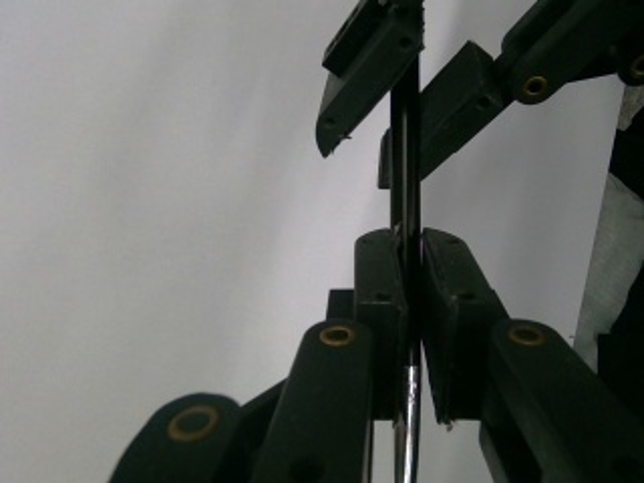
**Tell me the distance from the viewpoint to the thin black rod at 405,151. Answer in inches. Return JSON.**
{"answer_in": 3.6}

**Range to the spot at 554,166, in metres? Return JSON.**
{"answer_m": 0.205}

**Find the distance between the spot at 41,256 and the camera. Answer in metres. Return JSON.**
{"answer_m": 0.198}

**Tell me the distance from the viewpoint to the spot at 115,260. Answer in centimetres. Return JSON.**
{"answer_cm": 19.8}

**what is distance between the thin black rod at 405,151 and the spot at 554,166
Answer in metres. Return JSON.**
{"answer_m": 0.151}

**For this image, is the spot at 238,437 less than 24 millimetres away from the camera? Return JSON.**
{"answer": false}

